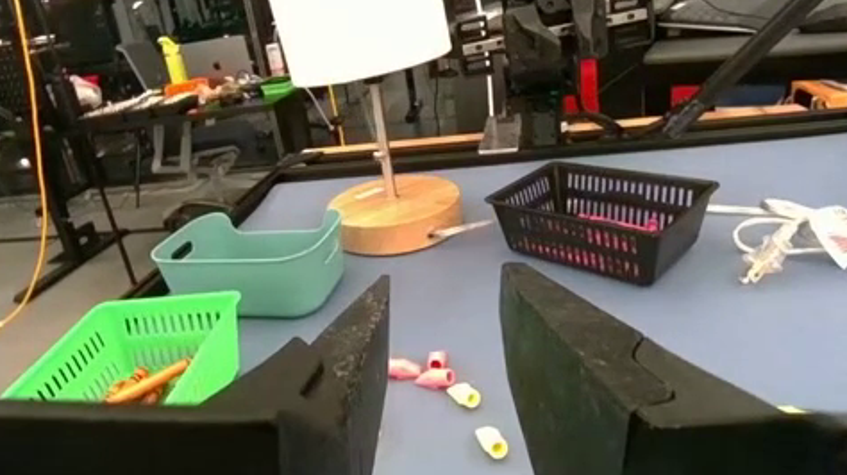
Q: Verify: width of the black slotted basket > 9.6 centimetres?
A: Yes
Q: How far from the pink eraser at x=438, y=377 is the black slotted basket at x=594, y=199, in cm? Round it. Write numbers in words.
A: Twenty-six centimetres
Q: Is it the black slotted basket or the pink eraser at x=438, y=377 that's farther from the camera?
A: The black slotted basket
